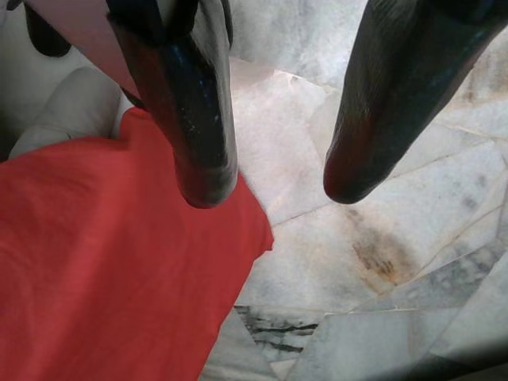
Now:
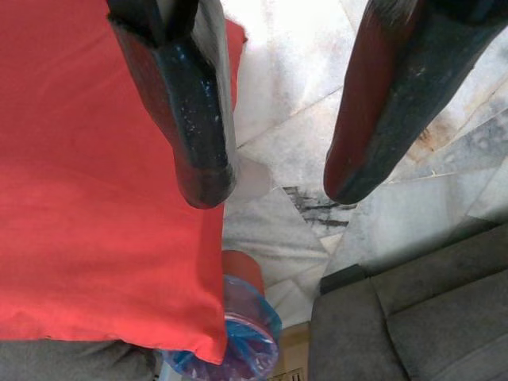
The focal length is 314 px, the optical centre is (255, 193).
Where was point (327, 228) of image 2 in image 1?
[279, 352]
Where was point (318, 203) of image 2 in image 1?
[271, 326]
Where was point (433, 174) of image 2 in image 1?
[396, 308]
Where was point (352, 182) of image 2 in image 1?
on the gripper
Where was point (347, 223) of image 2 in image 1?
[301, 349]
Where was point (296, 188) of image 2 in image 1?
[248, 308]
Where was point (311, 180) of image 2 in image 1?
[265, 302]
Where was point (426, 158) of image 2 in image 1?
[389, 292]
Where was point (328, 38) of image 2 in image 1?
[295, 165]
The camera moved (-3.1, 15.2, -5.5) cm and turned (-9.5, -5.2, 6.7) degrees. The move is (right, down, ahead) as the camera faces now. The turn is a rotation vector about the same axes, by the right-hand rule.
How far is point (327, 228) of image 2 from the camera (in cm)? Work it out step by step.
In image 1: (279, 352)
Lens distortion: small
Without the rotation = (279, 352) rotated by (9.5, 5.2, -6.7) degrees = (320, 288)
Shift in y = 288 - 228 = 60 px
Pixels from centre = 288 - 193 = 95 px
Depth = (focal length * move down - pixels from centre * move ahead) / shift = (314 * 15.2 - 95 * (-5.5)) / 60 = (4772.8 - (-522.5)) / 60 = 5295.3 / 60 = 88.3 cm
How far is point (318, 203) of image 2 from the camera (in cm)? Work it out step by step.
In image 1: (271, 326)
Lens distortion: small
Without the rotation = (271, 326) rotated by (9.5, 5.2, -6.7) degrees = (310, 265)
Shift in y = 265 - 203 = 62 px
Pixels from centre = 265 - 193 = 72 px
Depth = (focal length * move down - pixels from centre * move ahead) / shift = (314 * 15.2 - 72 * (-5.5)) / 62 = (4772.8 - (-396)) / 62 = 5168.8 / 62 = 83.4 cm
